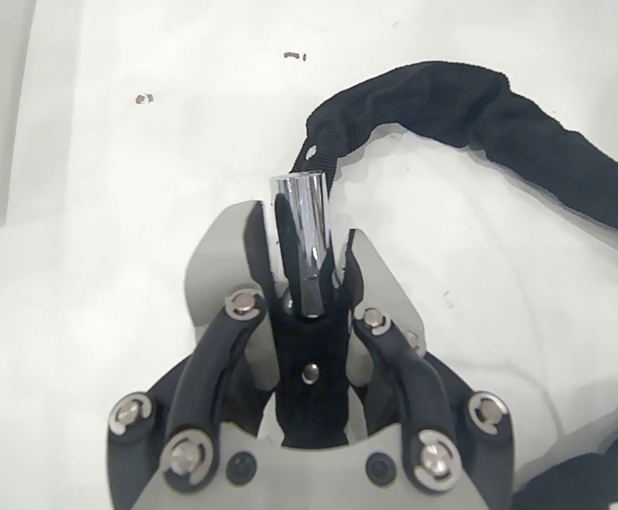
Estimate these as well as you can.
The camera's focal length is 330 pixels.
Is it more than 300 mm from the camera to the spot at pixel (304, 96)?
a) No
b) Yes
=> a
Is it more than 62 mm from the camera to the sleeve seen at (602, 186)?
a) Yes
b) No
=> a
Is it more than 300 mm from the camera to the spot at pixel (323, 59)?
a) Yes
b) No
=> b
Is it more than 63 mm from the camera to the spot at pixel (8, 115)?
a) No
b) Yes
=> b
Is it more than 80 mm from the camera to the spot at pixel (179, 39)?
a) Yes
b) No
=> a
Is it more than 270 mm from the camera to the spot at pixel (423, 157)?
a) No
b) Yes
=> a
